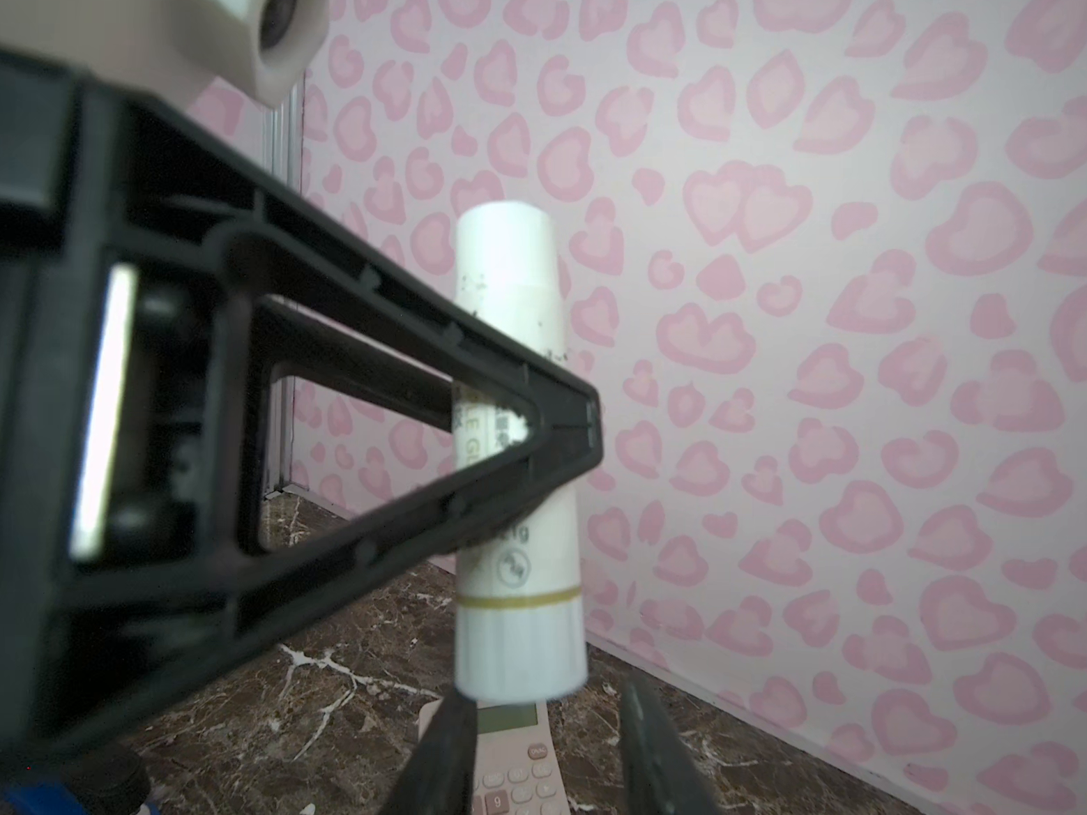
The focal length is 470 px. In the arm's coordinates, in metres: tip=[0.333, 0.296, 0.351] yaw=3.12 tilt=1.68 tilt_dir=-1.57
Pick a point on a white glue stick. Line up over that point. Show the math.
White glue stick: pixel (520, 659)
Going straight down, the gripper lands at: (541, 666)
Gap right in the image ≈ -0.006 m
Gap up in the image ≈ -0.010 m
Image right, in the arm's axes = (cos(yaw), sin(yaw)) = (cos(3.12), sin(3.12)) = (-1.000, 0.022)
Image up, in the arm's axes = (-sin(yaw), cos(yaw)) = (-0.022, -1.000)
Move = gap right · image right + gap up · image up = -0.006 · (-1.000, 0.022) + (-0.010) · (-0.022, -1.000) = (0.006, 0.010) m
Goal = tip + move = (0.333, 0.296) + (0.006, 0.010) = (0.339, 0.306) m
Length of the move = √(0.006² + 0.010²) = 0.012 m
Lined up before moving (within 0.02 m)? 0.012 < 0.02, so yes
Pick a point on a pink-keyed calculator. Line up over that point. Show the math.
Pink-keyed calculator: pixel (520, 787)
Going straight down, the gripper lands at: (541, 666)
Gap right in the image ≈ 0.038 m, ignoring height (the point only appears left of the landing spot because of the viewpoint)
Gap up in the image ≈ 0.190 m, ignoring height (the point only appears below the landing spot because of the viewpoint)
Image right, in the arm's axes = (cos(yaw), sin(yaw)) = (cos(3.12), sin(3.12)) = (-1.000, 0.022)
Image up, in the arm's axes = (-sin(yaw), cos(yaw)) = (-0.022, -1.000)
Move = gap right · image right + gap up · image up = 0.038 · (-1.000, 0.022) + 0.190 · (-0.022, -1.000) = (-0.042, -0.189) m
Goal = tip + move = (0.333, 0.296) + (-0.042, -0.189) = (0.291, 0.107) m
Length of the move = √((-0.042)² + (-0.189)²) = 0.194 m
Lined up before moving (within 0.02 m)? 0.194 ≥ 0.02, so no
